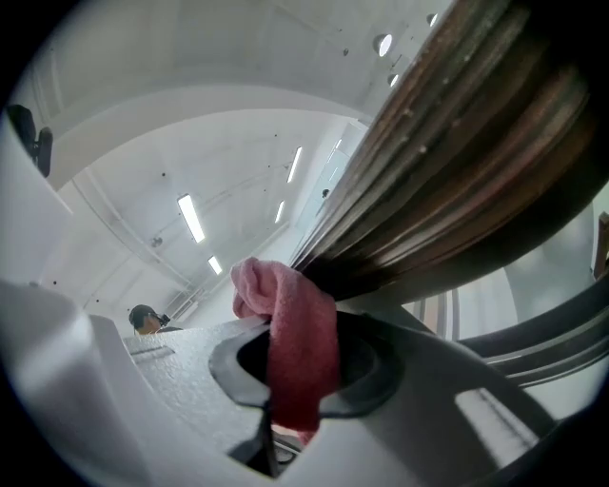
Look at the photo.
Q1. need distance the spot at x=218, y=165 to the spot at x=281, y=158
a. 2.24m b. 3.59m
A1. a

Q2. how about the spot at x=281, y=158, is it farther than 2m from the camera
a. No b. Yes
A2. b

Q3. The spot at x=234, y=245: less than 2m from camera?
a. Yes b. No
A3. b

Q4. Tell which is farther away: the spot at x=342, y=165 or the spot at x=218, y=165.
a. the spot at x=342, y=165 b. the spot at x=218, y=165
A4. a

Q5. I'd like to know the distance between the spot at x=189, y=239 and the spot at x=206, y=195.
a. 1.28m b. 0.72m c. 0.41m
A5. a

Q6. Please tell me the depth of the spot at x=199, y=189 as seen from the camera.
a. 2.53m b. 4.66m
A6. a

